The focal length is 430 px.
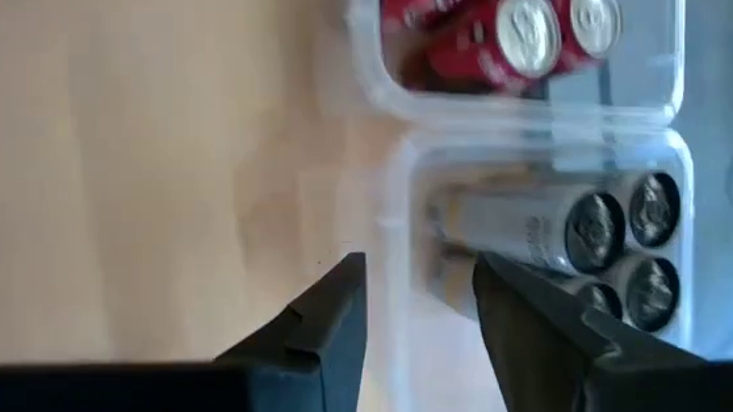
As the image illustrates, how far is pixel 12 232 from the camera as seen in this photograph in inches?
10.58

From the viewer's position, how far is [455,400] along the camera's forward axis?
412 millimetres

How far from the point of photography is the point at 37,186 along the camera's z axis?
27.2 cm

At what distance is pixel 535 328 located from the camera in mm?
73

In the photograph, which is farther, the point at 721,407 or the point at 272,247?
the point at 272,247

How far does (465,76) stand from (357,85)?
0.298ft

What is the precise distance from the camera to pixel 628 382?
0.165ft

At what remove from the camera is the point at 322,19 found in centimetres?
33.8

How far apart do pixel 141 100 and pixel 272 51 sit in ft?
0.323

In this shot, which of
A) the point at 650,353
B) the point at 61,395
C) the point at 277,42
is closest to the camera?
the point at 61,395

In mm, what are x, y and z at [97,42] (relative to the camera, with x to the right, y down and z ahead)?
(-173, -106, 280)

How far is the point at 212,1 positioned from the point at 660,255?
1.206ft

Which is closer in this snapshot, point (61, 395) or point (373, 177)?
point (61, 395)

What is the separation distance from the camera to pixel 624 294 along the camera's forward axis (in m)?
0.278

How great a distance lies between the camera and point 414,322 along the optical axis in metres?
0.388

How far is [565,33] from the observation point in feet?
0.921

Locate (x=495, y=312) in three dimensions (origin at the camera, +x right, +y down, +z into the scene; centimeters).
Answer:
(2.8, 2.3, 9.1)

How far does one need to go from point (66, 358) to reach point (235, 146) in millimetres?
179

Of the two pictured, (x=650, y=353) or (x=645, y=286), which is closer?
(x=650, y=353)

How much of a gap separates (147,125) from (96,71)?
0.144 feet

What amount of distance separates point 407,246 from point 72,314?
251 millimetres

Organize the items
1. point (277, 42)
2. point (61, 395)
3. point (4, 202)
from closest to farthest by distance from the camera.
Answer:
point (61, 395) < point (4, 202) < point (277, 42)

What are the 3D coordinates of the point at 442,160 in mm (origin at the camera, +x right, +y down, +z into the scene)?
(70, -42, 389)
